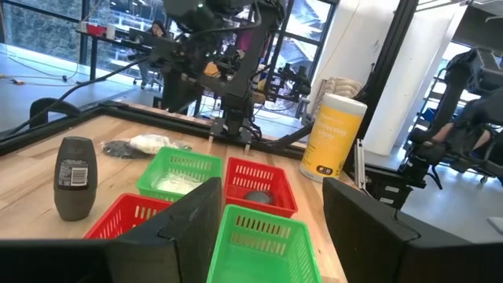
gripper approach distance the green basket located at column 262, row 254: 7.2 inches
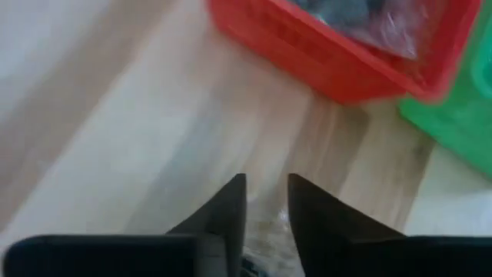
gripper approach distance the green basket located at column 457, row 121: 1.1 inches
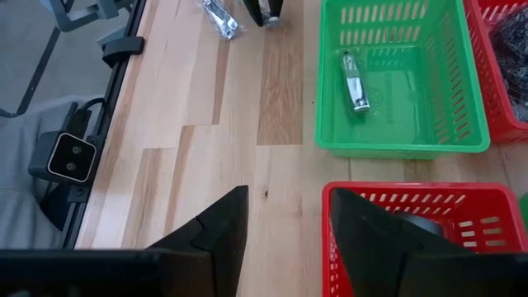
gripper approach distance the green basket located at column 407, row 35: 7.6 inches
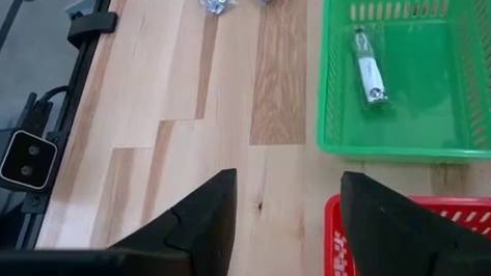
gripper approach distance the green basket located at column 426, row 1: 7.4 inches
